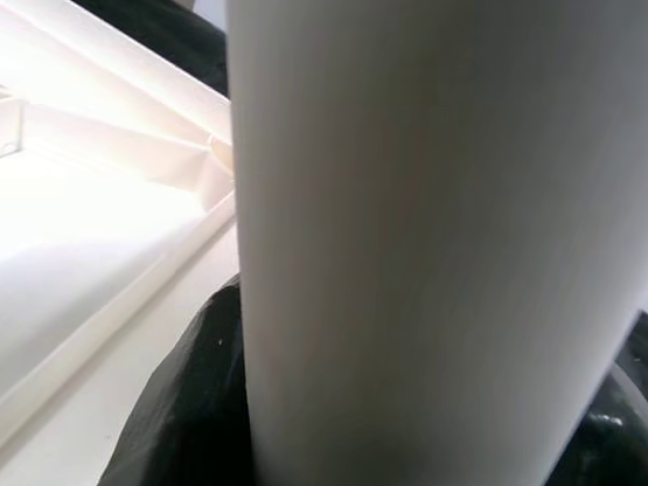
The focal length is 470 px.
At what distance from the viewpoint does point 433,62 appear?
4.3cm

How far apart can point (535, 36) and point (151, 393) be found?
0.06 meters

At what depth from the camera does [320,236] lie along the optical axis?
0.05 metres

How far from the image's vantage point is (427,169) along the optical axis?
4.7cm

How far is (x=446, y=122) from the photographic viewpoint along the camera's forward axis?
45 mm

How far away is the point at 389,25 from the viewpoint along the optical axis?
42 mm

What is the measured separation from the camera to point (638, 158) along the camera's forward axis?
46mm

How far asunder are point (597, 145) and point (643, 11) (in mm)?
12

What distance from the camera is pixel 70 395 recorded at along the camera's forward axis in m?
0.18

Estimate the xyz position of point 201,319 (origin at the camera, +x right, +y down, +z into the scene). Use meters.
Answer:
(-0.018, 0.011, 0.069)

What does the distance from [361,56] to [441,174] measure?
0.01 meters

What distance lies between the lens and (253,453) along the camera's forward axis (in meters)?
0.06

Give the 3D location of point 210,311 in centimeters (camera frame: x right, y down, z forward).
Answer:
(-1.7, 1.0, 7.0)

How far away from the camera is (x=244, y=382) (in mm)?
61

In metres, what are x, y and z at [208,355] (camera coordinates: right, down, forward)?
(-0.015, 0.015, 0.063)

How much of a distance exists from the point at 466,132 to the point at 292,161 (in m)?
0.02
